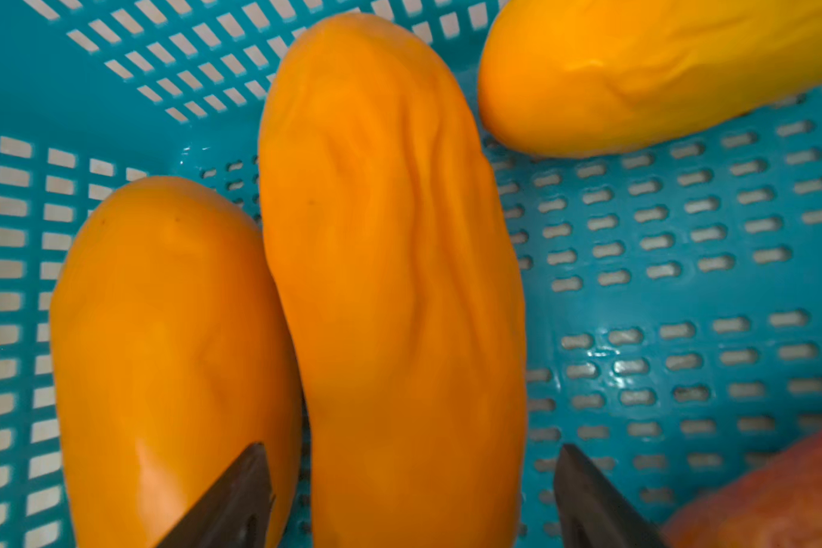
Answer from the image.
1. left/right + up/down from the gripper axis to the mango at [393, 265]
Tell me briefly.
Go 0.6 centimetres left and 4.7 centimetres up.
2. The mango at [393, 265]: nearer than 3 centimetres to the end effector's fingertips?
No.
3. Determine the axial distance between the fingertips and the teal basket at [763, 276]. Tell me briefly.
Estimated 4.3 centimetres.
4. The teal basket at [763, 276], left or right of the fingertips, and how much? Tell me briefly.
Around 10.4 centimetres right.
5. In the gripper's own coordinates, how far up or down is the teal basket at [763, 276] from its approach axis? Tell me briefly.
Go 2.5 centimetres up.
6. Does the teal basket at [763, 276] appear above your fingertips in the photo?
Yes.
